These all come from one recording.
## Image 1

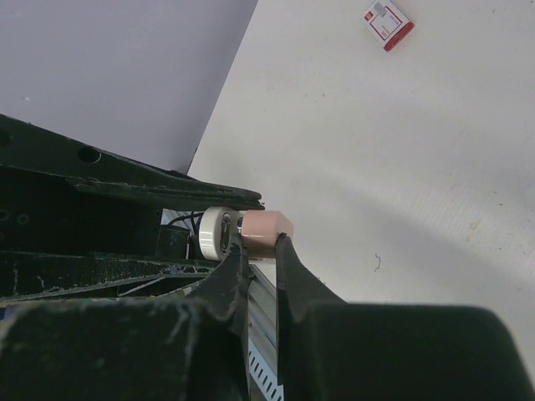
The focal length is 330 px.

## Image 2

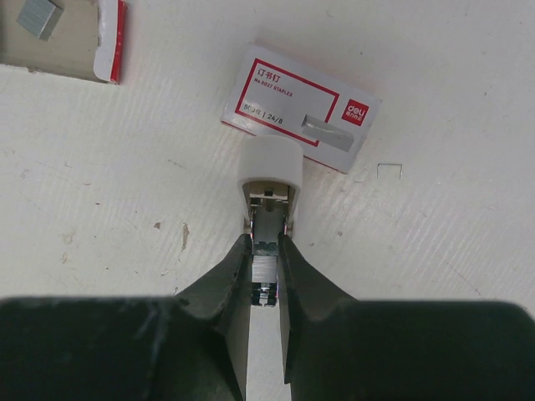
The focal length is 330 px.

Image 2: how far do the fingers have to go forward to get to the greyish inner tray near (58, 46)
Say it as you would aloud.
three inches
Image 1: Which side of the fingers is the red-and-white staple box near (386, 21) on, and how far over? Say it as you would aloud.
six inches to the right
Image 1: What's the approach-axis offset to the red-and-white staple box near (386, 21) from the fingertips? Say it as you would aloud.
thirteen inches
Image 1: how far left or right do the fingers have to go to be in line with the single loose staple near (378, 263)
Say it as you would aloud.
five inches to the right
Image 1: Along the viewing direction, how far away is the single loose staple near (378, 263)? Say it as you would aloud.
fourteen inches
